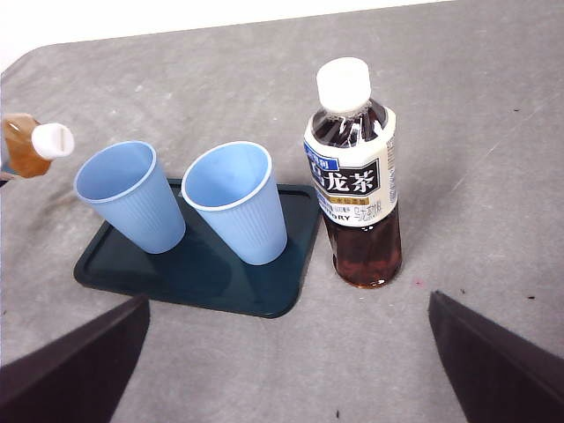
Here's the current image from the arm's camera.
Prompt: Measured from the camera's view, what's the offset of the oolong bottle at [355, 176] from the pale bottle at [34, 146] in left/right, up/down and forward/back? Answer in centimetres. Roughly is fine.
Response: 29 right, then 4 down, then 13 back

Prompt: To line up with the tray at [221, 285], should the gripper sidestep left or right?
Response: left

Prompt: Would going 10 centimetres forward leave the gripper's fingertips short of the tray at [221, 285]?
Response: yep

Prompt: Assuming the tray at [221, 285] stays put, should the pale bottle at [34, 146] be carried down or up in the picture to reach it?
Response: down

